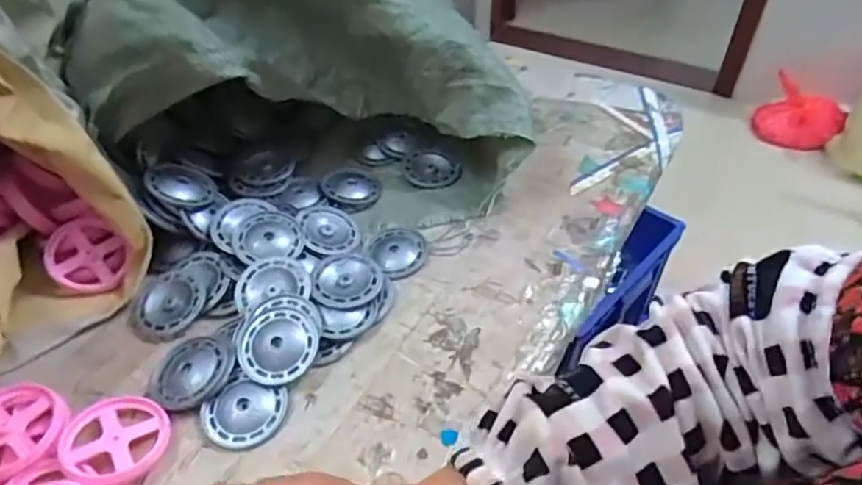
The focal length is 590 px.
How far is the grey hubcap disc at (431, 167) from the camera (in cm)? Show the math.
Endpoints: (401, 170), (461, 170)
True span ≈ 5.9 cm
Span in the image = 461 - 401 = 60 px
Distance from the camera = focal length × true span / span in the image = 590 × 5.9 / 60 = 58.0 cm
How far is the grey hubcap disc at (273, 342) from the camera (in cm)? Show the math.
Endpoints: (236, 345), (318, 345)
True span ≈ 5.9 cm
Span in the image = 318 - 236 = 82 px
Distance from the camera = focal length × true span / span in the image = 590 × 5.9 / 82 = 42.5 cm
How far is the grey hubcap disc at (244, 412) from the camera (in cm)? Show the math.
Endpoints: (199, 412), (287, 411)
True span ≈ 5.9 cm
Span in the image = √((287 - 199)² + (412 - 411)²) = 88 px
Distance from the camera = focal length × true span / span in the image = 590 × 5.9 / 88 = 39.6 cm
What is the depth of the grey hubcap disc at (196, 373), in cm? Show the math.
Endpoints: (221, 337), (164, 408)
True span ≈ 6.5 cm
Span in the image = √((221 - 164)² + (408 - 337)²) = 91 px
Distance from the camera = focal length × true span / span in the image = 590 × 6.5 / 91 = 42.1 cm
